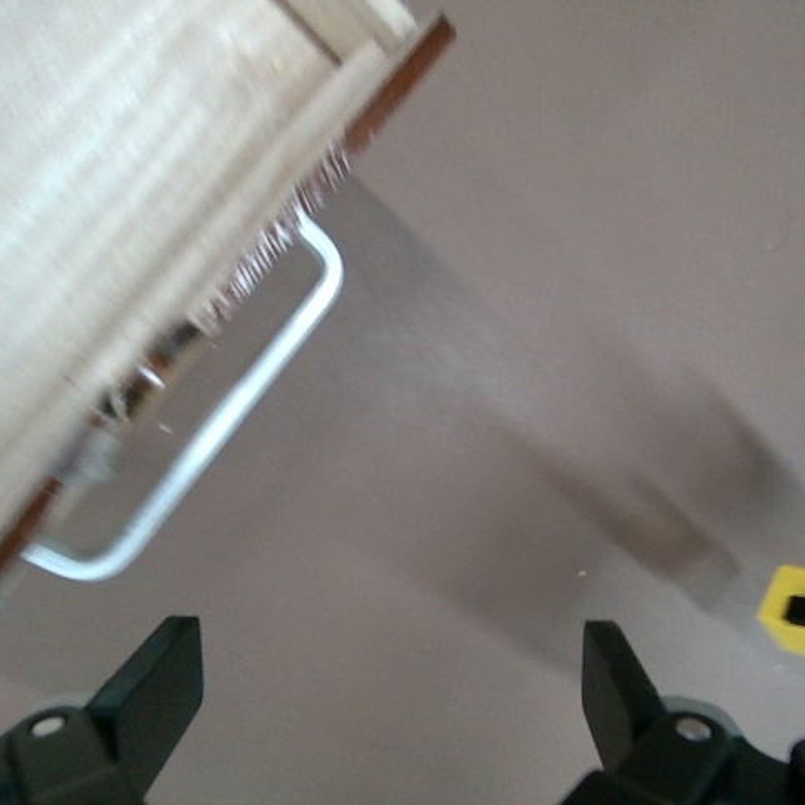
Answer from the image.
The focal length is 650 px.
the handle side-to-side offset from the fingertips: Left: 7.9 inches.
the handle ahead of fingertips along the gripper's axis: 7.5 inches.
